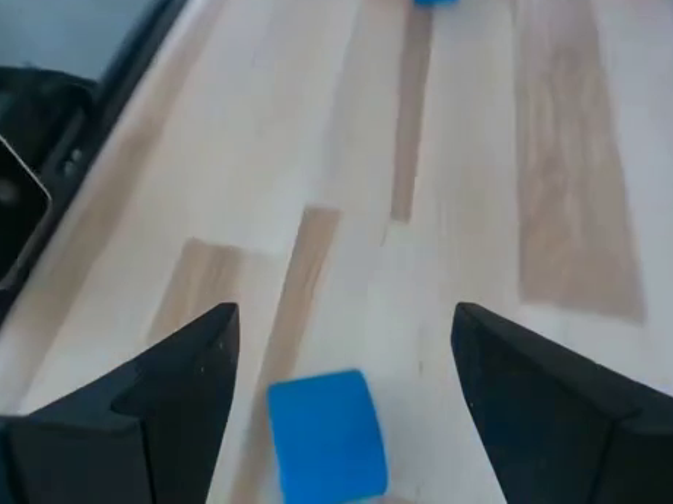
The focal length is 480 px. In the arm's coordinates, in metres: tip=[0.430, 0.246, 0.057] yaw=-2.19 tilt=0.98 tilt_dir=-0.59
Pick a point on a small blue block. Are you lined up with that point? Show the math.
Small blue block: pixel (321, 409)
Going straight down, the gripper lands at: (342, 390)
Offset right in the picture ≈ -0.007 m
Offset up in the picture ≈ -0.006 m
Picture right, in the arm's axes = (cos(yaw), sin(yaw)) = (cos(-2.19), sin(-2.19)) = (-0.580, -0.814)
Picture up, in the arm's axes = (-sin(yaw), cos(yaw)) = (0.814, -0.580)
Move = offset right · picture right + offset up · picture up = -0.007 · (-0.580, -0.814) + (-0.006) · (0.814, -0.580) = (-0.001, 0.009) m
Goal = tip + move = (0.430, 0.246) + (-0.001, 0.009) = (0.429, 0.255) m
Length of the move = √((-0.001)² + 0.009²) = 0.009 m
Lined up (within 0.02 m)? 0.009 < 0.02, so yes
